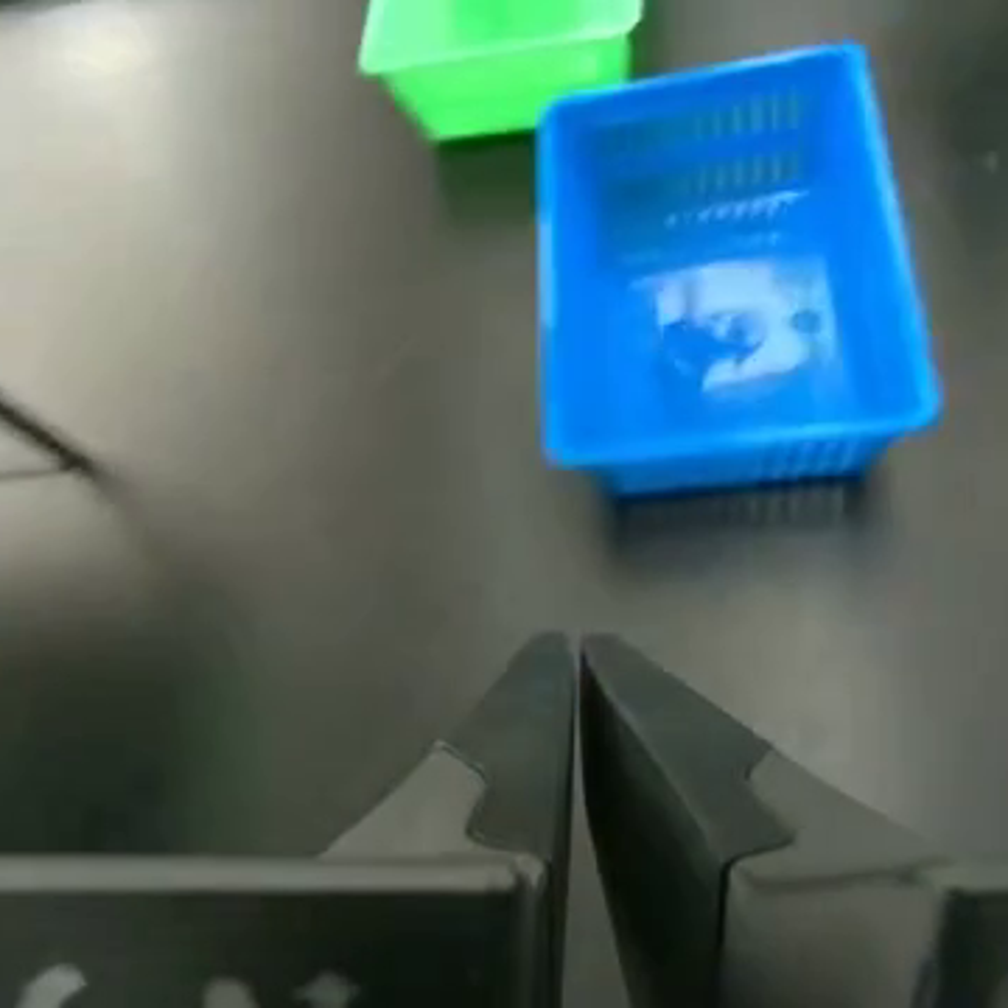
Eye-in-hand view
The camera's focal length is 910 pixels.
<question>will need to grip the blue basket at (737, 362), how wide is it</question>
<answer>Approx. 11.6cm</answer>
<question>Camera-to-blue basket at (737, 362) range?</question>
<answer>Approx. 34.1cm</answer>
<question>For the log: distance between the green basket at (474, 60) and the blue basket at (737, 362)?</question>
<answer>Approx. 16.8cm</answer>
